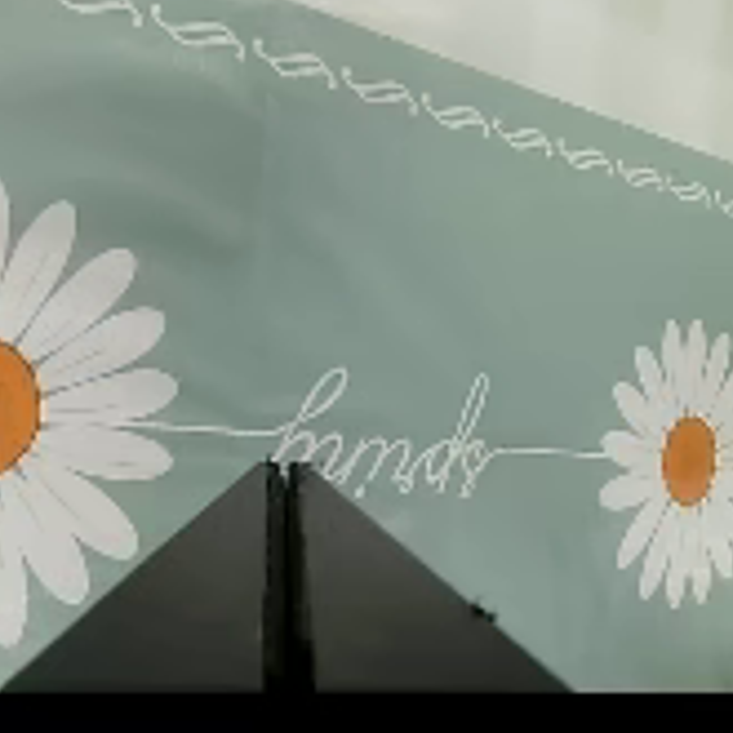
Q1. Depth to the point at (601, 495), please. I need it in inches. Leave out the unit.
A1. 16.8

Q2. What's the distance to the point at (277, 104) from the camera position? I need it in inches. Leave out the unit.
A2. 12.8

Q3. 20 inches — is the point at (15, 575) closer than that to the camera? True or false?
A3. True.

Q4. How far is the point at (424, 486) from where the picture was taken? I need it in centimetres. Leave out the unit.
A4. 36.6

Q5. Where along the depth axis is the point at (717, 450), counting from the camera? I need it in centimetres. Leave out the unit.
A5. 47.7

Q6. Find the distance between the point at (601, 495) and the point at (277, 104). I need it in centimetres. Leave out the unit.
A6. 20.4

